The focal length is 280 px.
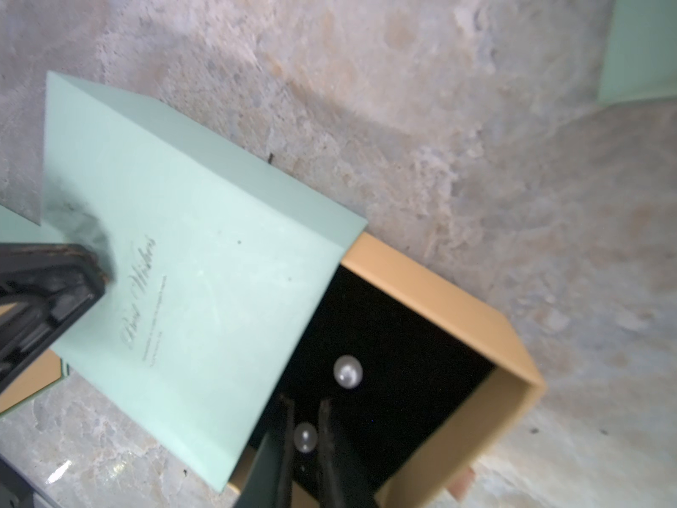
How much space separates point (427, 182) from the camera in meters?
0.09

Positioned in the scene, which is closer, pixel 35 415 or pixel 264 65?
pixel 264 65

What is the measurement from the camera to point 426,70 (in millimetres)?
81

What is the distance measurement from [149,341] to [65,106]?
0.07m

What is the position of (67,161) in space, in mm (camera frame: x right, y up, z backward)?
(-82, 26, -78)

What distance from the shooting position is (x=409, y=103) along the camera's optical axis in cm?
8.4

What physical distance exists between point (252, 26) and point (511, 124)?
8.2 cm

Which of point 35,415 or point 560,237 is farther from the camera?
point 35,415

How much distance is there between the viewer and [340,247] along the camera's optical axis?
64 millimetres

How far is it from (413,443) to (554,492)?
57 millimetres

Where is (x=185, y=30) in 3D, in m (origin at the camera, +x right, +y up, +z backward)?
(-0.053, 0.073, -0.094)

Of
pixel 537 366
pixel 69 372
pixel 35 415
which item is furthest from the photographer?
pixel 35 415

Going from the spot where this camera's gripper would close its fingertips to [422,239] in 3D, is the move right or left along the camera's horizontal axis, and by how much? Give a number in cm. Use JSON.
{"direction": "right", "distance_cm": 3.5}

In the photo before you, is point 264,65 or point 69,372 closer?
point 264,65

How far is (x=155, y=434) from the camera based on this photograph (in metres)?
0.10

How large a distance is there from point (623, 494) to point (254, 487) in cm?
11.1

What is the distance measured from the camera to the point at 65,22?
4.10 inches

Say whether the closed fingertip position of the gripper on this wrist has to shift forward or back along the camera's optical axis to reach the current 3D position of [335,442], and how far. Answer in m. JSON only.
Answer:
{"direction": "back", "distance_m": 0.021}

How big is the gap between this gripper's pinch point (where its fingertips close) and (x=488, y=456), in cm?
6.3

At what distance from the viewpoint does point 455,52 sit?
7.8cm

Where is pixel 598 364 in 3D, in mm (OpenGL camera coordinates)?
(72, -29, -88)

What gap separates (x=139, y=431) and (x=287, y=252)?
16.8 centimetres

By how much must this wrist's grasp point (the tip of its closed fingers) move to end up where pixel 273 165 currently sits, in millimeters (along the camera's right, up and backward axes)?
(-13, 80, -3)

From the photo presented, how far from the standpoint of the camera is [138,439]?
157 millimetres

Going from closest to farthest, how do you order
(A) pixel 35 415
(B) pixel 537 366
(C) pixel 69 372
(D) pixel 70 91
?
(D) pixel 70 91 → (B) pixel 537 366 → (C) pixel 69 372 → (A) pixel 35 415

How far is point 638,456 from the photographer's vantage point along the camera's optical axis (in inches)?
3.61

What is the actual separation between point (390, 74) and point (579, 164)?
0.05 m
